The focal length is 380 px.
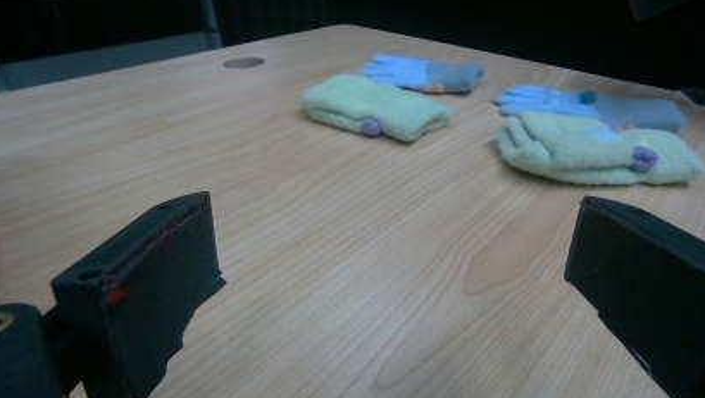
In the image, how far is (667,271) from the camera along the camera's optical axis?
64mm

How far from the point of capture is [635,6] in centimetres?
27.8

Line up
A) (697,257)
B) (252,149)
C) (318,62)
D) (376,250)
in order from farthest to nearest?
1. (318,62)
2. (252,149)
3. (376,250)
4. (697,257)

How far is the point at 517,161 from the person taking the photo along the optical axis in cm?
23.8

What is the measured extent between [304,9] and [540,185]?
55.87 inches

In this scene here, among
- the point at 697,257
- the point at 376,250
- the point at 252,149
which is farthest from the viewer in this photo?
the point at 252,149

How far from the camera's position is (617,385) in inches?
5.13

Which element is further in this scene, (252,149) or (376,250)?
(252,149)

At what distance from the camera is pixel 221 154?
27.1 centimetres

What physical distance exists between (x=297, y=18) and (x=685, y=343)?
1588 millimetres

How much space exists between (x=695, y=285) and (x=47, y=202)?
0.951 feet

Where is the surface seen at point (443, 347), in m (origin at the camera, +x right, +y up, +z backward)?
(0.035, -0.057, -0.143)

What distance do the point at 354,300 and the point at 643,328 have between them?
0.109 meters

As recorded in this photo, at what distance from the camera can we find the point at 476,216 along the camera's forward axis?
209 mm

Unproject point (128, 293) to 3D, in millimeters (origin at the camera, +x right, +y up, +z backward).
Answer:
(-37, -15, -61)

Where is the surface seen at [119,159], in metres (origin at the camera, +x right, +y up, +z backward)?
(-0.165, 0.028, -0.266)

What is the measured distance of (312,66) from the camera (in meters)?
0.445

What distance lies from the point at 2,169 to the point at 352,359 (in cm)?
27.7

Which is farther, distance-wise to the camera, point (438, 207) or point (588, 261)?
point (438, 207)

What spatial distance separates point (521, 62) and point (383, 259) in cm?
38.4

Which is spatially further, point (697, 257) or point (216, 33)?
point (216, 33)

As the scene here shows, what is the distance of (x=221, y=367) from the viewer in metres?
0.138

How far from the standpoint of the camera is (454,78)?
1.178 ft
